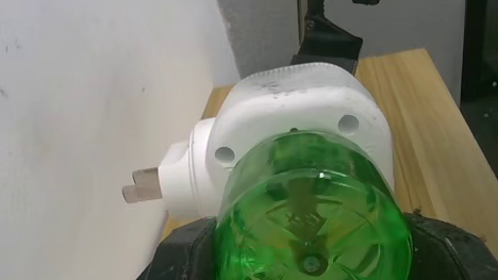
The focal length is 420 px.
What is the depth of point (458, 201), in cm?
34.5
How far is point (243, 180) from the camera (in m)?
0.091
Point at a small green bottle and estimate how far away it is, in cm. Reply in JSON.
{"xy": [314, 252], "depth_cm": 8.6}
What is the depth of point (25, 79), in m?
0.243
